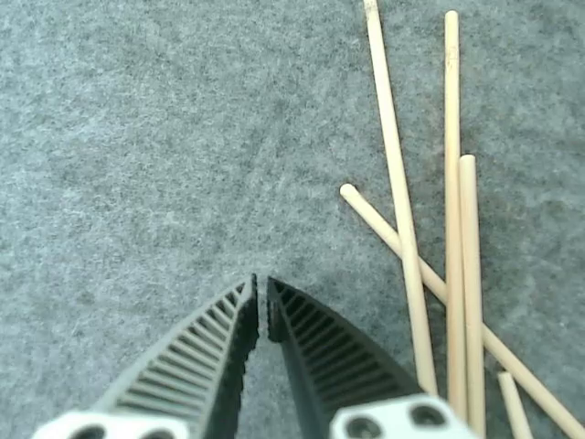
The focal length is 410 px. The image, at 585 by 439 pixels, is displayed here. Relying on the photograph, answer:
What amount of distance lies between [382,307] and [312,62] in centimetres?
10.6

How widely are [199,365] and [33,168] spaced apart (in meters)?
0.125

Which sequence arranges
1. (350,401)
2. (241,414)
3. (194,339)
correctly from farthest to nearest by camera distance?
(241,414) → (194,339) → (350,401)

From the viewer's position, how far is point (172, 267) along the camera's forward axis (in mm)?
156

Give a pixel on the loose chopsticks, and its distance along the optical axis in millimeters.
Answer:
(454, 238), 151 millimeters

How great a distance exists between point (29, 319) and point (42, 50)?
0.375 ft

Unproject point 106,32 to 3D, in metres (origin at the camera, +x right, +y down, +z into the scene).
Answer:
(-0.081, -0.082, 0.182)

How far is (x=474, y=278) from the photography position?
5.71 inches

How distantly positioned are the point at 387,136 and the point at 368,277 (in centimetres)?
5.7

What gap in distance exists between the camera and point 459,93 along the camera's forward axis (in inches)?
6.91

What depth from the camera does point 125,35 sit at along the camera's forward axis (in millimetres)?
182

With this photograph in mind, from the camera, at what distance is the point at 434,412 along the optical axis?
0.235 feet

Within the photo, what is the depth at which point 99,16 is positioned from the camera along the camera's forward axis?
184 mm

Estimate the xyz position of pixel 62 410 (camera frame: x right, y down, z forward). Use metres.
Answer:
(-0.079, 0.066, 0.143)

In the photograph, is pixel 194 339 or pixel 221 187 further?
pixel 221 187

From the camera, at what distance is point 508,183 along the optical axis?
0.165 metres

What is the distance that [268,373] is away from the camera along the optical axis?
0.476 ft

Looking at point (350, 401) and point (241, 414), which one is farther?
point (241, 414)
